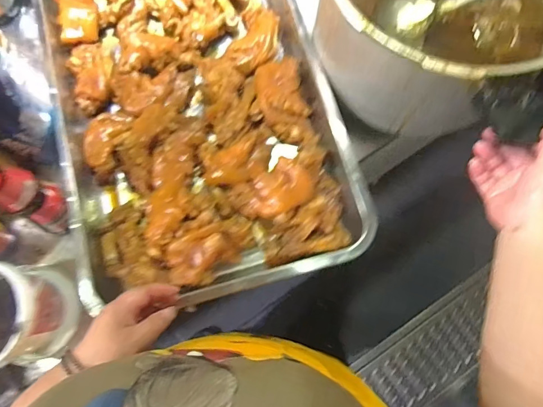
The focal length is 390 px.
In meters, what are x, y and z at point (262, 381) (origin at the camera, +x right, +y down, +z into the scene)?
(-0.007, 0.128, 0.278)

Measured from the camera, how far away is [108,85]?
0.59 m

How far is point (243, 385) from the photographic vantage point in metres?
0.27

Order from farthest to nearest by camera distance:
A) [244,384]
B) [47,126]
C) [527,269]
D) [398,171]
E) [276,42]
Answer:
[398,171] → [276,42] → [47,126] → [527,269] → [244,384]

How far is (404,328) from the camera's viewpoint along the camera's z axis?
1.32 m

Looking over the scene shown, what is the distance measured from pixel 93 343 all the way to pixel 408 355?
118.6 centimetres

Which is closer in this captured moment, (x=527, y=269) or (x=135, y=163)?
(x=527, y=269)

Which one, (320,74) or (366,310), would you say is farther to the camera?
(366,310)

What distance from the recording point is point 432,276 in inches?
54.24

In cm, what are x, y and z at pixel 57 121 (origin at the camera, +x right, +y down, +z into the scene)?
(-31.0, -12.0, 54.4)

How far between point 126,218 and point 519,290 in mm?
471

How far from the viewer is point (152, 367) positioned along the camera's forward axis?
11.72 inches

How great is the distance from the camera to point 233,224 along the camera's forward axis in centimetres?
57.3

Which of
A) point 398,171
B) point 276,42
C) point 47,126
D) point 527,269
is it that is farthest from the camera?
point 398,171

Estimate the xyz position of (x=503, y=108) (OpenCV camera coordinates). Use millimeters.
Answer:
(249, -102, 434)

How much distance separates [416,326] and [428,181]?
19.42 inches

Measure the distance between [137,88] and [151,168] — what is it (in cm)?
12.9

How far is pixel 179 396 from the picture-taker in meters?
0.27

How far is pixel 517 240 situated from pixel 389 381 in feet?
3.52

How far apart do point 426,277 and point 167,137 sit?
1134mm

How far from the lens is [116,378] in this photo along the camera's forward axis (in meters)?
0.29

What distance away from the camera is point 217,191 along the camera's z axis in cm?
56.7

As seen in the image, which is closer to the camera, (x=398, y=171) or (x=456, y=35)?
(x=456, y=35)
